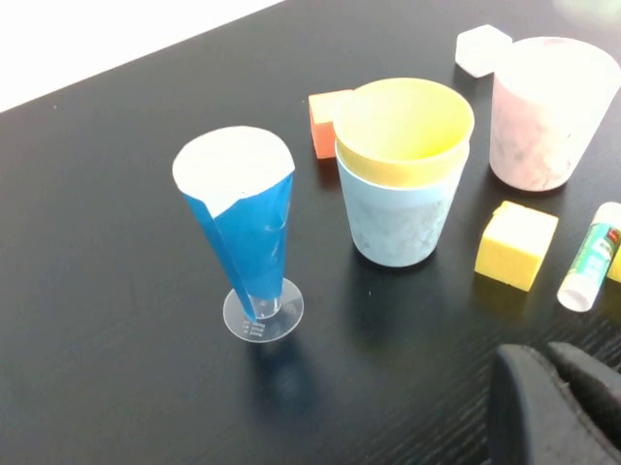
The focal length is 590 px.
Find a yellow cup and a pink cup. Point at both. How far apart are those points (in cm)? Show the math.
Yellow cup: pixel (403, 127), depth ≈ 37.1 cm
Pink cup: pixel (553, 108), depth ≈ 37.1 cm
Gap across the image ≈ 9.4 cm
Depth gap = 37.1 − 37.1 = 0.0 cm
Total distance = √(gap across the image² + depth gap²) = √(9.4² + 0.0²) = 9.4 cm
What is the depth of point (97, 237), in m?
0.436
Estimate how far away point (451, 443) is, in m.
0.314
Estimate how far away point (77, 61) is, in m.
0.581
